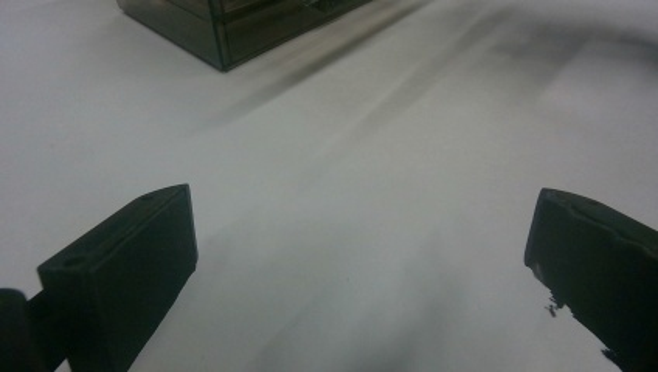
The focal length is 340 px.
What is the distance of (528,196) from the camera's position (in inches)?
7.14

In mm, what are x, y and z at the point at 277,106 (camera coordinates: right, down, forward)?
(-32, -50, 213)

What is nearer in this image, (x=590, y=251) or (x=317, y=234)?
(x=590, y=251)

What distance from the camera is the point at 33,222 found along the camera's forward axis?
149mm

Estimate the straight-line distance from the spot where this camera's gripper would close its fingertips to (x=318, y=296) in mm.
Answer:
49

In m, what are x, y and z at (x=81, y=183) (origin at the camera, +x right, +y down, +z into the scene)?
(-0.121, -0.001, 0.164)

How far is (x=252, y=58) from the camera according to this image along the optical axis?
24.5 centimetres

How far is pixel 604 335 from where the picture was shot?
66mm

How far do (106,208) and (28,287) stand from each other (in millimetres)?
43

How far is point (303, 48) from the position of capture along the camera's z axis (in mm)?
260

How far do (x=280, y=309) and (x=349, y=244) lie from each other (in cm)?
4.2

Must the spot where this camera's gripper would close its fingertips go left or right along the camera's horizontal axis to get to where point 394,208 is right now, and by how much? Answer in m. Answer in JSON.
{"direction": "right", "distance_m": 0.023}

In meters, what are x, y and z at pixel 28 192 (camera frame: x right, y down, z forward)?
(-0.142, 0.004, 0.159)

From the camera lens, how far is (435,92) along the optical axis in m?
0.24

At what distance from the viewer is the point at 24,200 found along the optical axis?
15.6 cm

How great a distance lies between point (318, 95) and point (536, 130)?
145mm

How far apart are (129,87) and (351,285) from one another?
0.616 ft

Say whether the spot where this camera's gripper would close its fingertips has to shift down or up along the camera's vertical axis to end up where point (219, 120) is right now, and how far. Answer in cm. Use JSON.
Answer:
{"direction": "up", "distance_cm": 4.6}

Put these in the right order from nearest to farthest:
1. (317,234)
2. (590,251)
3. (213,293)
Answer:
(590,251) < (213,293) < (317,234)

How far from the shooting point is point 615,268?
6.4 centimetres

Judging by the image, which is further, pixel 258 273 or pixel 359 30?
pixel 359 30

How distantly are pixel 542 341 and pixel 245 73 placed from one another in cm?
22.4

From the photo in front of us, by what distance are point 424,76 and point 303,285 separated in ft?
0.60

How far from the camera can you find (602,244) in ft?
0.21

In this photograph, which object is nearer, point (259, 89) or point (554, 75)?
point (259, 89)

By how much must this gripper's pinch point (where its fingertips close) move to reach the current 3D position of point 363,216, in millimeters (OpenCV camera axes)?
(7, 8, 53)

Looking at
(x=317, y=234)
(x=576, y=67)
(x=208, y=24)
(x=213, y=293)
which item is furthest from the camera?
(x=576, y=67)
